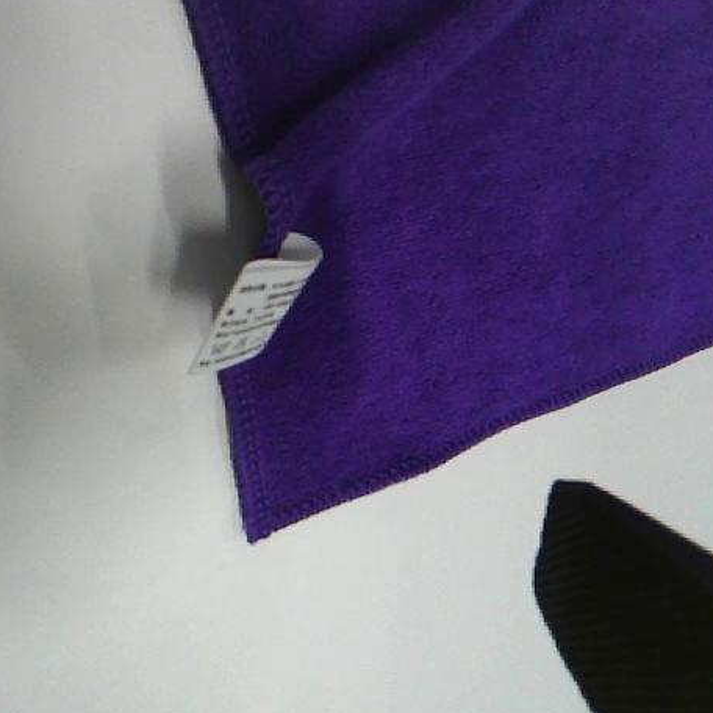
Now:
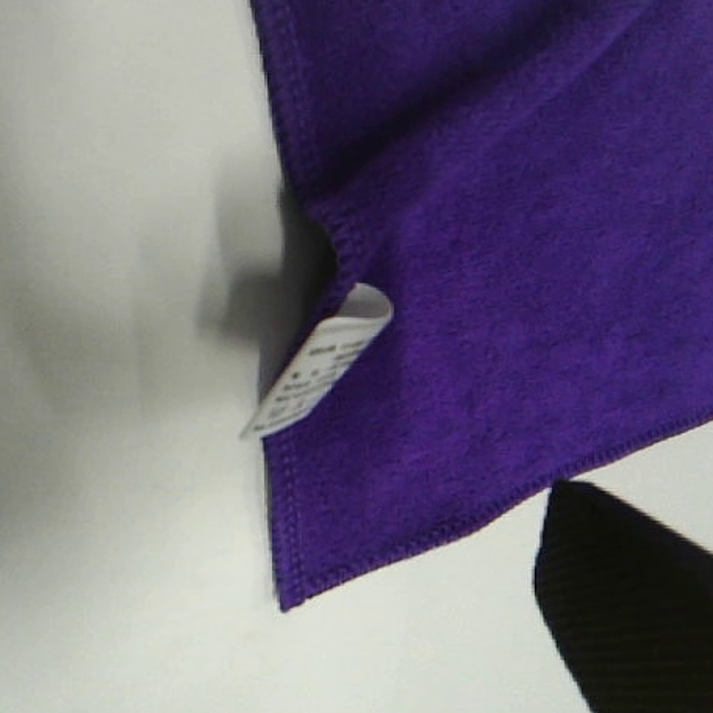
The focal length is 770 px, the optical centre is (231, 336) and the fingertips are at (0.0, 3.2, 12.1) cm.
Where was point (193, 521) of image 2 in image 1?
[160, 458]
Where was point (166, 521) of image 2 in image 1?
[134, 458]
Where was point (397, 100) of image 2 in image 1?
[321, 69]
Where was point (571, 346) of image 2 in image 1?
[516, 294]
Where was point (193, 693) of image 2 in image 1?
[171, 619]
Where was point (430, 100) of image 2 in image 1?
[352, 67]
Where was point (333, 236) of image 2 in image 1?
[261, 190]
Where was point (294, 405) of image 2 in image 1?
[237, 343]
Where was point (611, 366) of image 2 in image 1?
[559, 313]
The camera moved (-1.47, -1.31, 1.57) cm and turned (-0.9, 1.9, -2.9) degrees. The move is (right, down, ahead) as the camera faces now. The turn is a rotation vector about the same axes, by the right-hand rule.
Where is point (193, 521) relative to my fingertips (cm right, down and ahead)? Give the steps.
Match in image 1: (160, 458)
Lens distortion: small
Without the rotation = (160, 458) rotated by (0.9, -1.9, 2.9) degrees = (129, 442)
Shift in y = 442 - 521 = -79 px
Pixels from centre = 442 - 336 = 106 px
Depth = (focal length × move down - pixels from centre × move ahead) / shift = (770 × (-1.31) - 106 × 1.57) / (-79) = (-1008.7 - 166.42) / (-79) = -1175.12 / (-79) = 14.9 cm
Right of the camera = (x - centre x) × depth / focal length = (193 - 231) × 14.9 / 770 = -0.7 cm
Down from the camera = (y - centre y) × depth / focal length = (521 - 336) × 14.9 / 770 = 3.6 cm
From the fingertips = (right, down, depth) - fingertips = (-0.7, 3.6, 14.9) - (0.0, 3.2, 12.1) = (-0.7, 0.4, 2.8) cm
Between the fingers? no
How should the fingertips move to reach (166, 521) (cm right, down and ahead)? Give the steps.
Match in image 1: (134, 458)
Lens distortion: small
Without the rotation = (134, 458) rotated by (0.9, -1.9, 2.9) degrees = (102, 440)
Shift in y = 440 - 521 = -81 px
Pixels from centre = 440 - 336 = 104 px
Depth = (focal length × move down - pixels from centre × move ahead) / shift = (770 × (-1.31) - 104 × 1.57) / (-81) = (-1008.7 - 163.28) / (-81) = -1171.98 / (-81) = 14.5 cm
Right of the camera = (x - centre x) × depth / focal length = (166 - 231) × 14.5 / 770 = -1.2 cm
Down from the camera = (y - centre y) × depth / focal length = (521 - 336) × 14.5 / 770 = 3.5 cm
From the fingertips = (right, down, depth) - fingertips = (-1.2, 3.5, 14.5) - (0.0, 3.2, 12.1) = (-1.2, 0.3, 2.4) cm
Between the fingers? no
